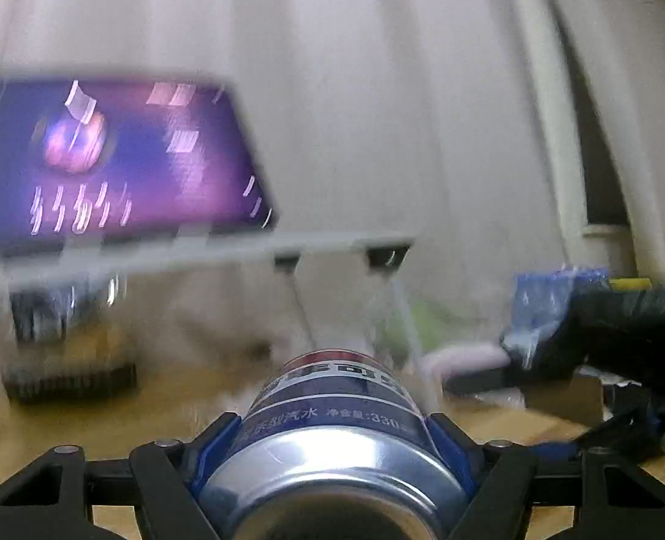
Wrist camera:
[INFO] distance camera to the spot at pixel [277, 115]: 73.7 centimeters
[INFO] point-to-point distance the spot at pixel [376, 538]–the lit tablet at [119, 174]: 30.1 centimeters
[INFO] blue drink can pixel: [333, 424]
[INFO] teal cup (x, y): Not found
